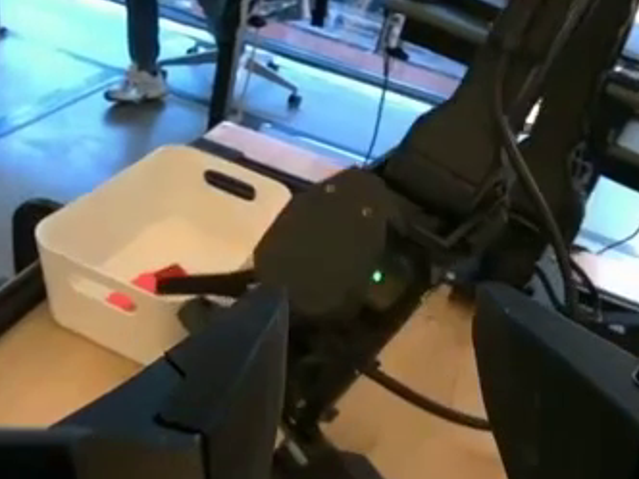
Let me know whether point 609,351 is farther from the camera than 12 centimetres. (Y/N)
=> N.
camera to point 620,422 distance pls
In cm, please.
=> 6.1 centimetres.
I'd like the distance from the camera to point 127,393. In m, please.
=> 0.068 metres.
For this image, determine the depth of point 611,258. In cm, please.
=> 74.0 centimetres.
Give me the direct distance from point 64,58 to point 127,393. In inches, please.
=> 125.7 inches.
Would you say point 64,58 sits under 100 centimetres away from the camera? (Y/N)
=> N.
